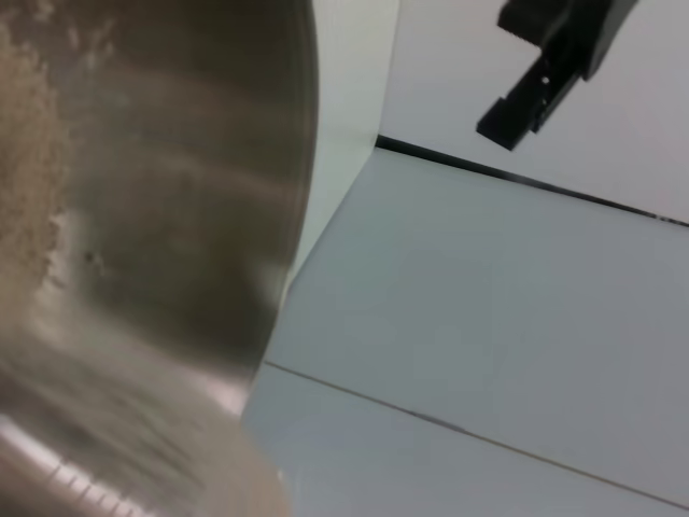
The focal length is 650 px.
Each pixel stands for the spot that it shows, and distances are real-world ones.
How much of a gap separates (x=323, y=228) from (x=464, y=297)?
17.8cm

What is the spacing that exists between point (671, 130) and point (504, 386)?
37.4 centimetres

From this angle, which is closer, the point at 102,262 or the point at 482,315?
the point at 102,262

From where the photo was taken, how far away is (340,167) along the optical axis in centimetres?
73.0

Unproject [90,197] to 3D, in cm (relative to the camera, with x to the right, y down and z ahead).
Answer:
(-10.4, -2.5, 26.2)

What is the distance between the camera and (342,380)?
1.895 feet

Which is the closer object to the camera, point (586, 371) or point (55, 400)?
point (55, 400)

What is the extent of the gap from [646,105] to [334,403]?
1.601 feet

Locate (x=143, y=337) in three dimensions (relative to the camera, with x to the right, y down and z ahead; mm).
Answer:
(-87, 32, 274)

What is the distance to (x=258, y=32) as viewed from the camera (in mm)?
220

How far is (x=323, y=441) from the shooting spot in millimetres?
530

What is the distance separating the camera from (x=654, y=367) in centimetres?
62.6

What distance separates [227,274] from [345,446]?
0.294 metres

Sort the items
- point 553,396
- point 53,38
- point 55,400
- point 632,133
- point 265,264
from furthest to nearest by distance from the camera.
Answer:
point 632,133, point 553,396, point 265,264, point 55,400, point 53,38

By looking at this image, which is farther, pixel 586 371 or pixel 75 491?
pixel 586 371

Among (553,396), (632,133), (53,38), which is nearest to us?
(53,38)

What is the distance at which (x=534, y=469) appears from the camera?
52.8 centimetres

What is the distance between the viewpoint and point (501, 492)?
510mm

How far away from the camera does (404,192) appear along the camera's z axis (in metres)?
0.813

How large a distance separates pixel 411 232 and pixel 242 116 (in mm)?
516

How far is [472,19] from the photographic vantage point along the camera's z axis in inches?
29.46

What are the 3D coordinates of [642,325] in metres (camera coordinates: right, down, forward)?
(0.295, 0.067, 0.667)

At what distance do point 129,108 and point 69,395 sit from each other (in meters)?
0.112
